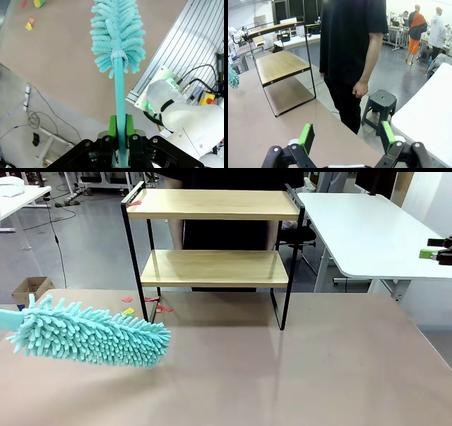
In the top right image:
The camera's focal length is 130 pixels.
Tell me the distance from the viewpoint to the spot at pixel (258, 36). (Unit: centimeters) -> ~31.2 cm.
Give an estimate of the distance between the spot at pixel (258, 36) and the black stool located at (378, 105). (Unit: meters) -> ~1.144 m.
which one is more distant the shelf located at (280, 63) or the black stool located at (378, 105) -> The black stool.
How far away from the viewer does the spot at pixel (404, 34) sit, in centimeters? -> ~406.8 cm.
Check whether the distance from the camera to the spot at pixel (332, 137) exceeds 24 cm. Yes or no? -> Yes.
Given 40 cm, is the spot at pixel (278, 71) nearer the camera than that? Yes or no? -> No.
